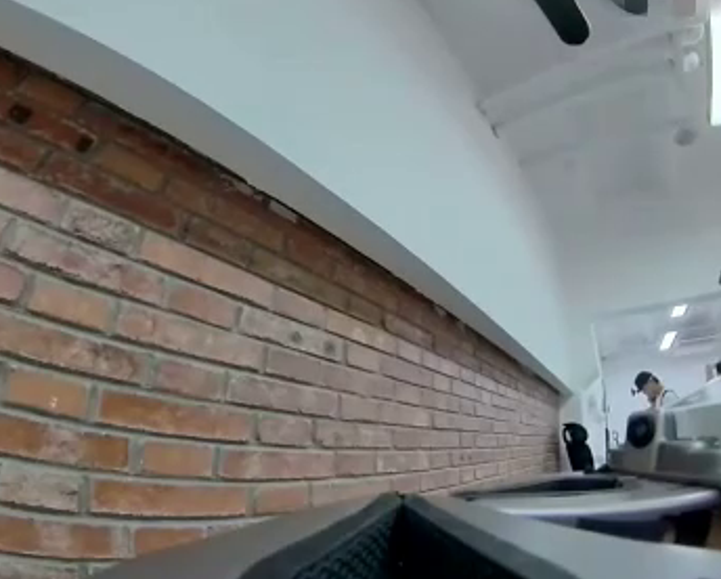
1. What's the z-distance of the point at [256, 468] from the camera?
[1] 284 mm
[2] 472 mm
2
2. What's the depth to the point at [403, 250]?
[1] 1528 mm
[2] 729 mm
2
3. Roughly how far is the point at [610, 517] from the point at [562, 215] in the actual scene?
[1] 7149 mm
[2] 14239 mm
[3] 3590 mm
3
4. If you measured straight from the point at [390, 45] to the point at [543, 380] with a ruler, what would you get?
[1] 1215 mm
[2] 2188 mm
2
